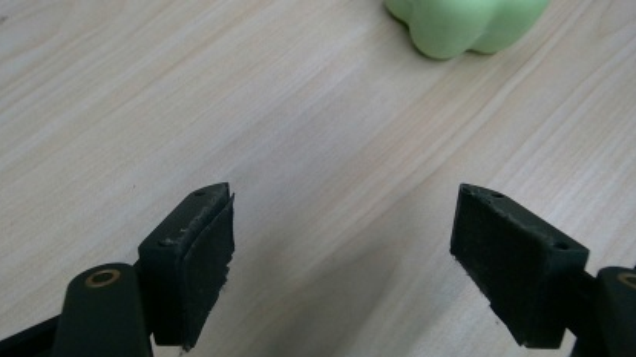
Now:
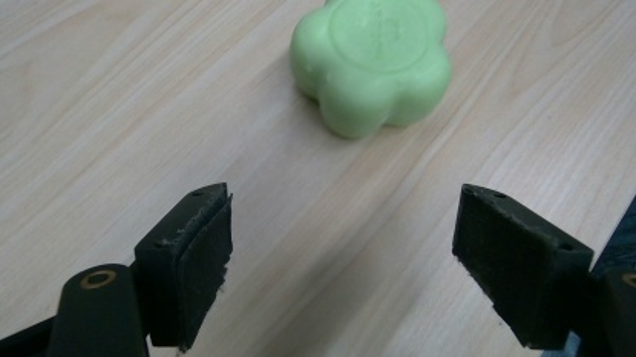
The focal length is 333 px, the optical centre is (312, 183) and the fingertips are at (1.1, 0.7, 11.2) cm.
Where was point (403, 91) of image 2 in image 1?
[506, 2]
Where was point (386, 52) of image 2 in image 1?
out of view
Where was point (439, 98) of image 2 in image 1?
[537, 17]
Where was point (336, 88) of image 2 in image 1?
out of view
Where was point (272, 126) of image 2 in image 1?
[357, 44]
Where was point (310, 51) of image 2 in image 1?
out of view
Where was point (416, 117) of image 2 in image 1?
[508, 38]
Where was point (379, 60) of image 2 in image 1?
out of view
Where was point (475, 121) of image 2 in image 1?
[559, 59]
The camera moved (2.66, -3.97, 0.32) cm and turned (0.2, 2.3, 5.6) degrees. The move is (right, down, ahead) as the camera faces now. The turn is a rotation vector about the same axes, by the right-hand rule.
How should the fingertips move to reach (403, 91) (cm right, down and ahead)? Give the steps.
Match in image 1: (506, 2)
Lens distortion: small
Without the rotation = (506, 2) rotated by (-0.2, -2.3, -5.6) degrees = (470, -10)
Shift in y = -10 - 91 = -101 px
Pixels from centre = -10 - 183 = -193 px
Depth = (focal length · move down - pixels from centre · move ahead) / shift = (333 · (-3.97) - (-193) · 0.32) / (-101) = (-1322.01 - (-61.76)) / (-101) = -1260.25 / (-101) = 12.5 cm
Right of the camera = (x - centre x) · depth / focal length = (403 - 312) · 12.5 / 333 = 3.4 cm
Down from the camera = (y - centre y) · depth / focal length = (91 - 183) · 12.5 / 333 = -3.5 cm
From the fingertips = (right, down, depth) - fingertips = (3.4, -3.5, 12.5) - (1.1, 0.7, 11.2) = (2.3, -4.2, 1.3) cm
Between the fingers? no
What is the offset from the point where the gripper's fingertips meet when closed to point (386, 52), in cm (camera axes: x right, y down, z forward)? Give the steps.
Match in image 1: out of view, so can't triangulate
Estimated depth ≈ 12.2 cm
Right of the camera = (x - centre x) · depth / focal length = (386 - 312) · 12.2 / 333 = 2.7 cm
Down from the camera = (y - centre y) · depth / focal length = (52 - 183) · 12.2 / 333 = -4.8 cm
From the fingertips = (right, down, depth) - fingertips = (2.7, -4.8, 12.2) - (1.1, 0.7, 11.2) = (1.6, -5.5, 1.0) cm
Between the fingers? no
